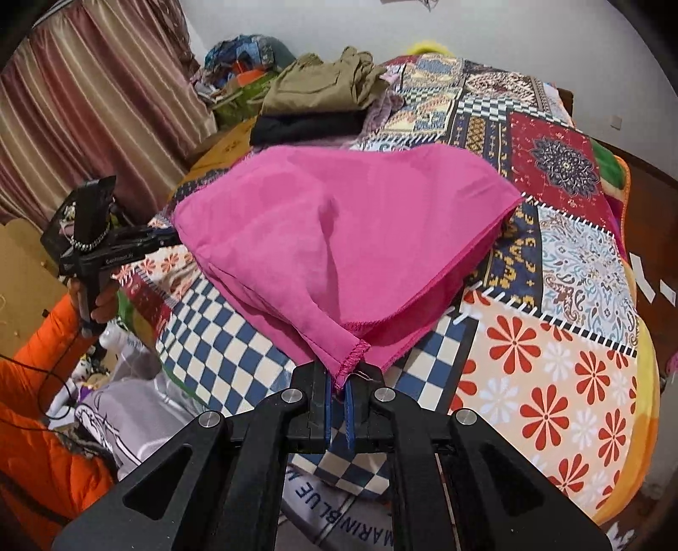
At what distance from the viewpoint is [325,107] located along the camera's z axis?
14.18 inches

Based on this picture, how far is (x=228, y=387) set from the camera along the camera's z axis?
150 millimetres

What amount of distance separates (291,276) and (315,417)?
80mm

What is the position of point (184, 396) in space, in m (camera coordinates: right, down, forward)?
(-0.141, 0.111, 0.206)

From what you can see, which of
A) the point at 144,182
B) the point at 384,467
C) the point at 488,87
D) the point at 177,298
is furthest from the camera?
the point at 144,182

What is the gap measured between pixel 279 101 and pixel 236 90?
4.529 feet

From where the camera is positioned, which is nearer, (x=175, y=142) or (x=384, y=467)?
(x=384, y=467)

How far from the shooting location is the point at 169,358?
0.581 feet

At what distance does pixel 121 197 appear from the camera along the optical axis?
1203 mm

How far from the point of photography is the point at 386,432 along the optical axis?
0.068 metres

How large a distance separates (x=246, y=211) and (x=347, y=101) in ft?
0.934

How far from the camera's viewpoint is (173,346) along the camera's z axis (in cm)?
18.2

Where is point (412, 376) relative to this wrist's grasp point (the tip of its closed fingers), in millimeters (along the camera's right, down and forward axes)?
(44, 16, 3)

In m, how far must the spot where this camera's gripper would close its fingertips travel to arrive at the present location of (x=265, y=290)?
0.050

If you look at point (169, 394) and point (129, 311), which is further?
point (129, 311)

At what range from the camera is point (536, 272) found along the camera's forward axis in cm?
17.2

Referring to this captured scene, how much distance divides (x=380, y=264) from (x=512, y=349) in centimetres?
10.4

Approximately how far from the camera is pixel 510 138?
0.887 ft

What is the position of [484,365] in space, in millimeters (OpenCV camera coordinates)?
(91, 50, 130)

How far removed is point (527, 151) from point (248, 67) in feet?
5.962

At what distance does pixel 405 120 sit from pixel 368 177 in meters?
0.227

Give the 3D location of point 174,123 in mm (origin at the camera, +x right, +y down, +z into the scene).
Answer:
(-1093, -1093, 1335)

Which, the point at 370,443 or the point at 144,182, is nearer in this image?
the point at 370,443

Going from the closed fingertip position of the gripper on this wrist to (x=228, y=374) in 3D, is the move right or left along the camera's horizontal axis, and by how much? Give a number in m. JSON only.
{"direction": "left", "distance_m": 0.068}

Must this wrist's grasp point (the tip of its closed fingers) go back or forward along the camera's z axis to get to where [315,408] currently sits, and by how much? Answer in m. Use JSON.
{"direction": "back", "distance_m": 0.050}

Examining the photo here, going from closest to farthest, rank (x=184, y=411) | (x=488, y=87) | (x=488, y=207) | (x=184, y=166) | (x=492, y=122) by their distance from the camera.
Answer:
(x=488, y=207) < (x=184, y=411) < (x=492, y=122) < (x=488, y=87) < (x=184, y=166)

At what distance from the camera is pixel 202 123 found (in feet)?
4.847
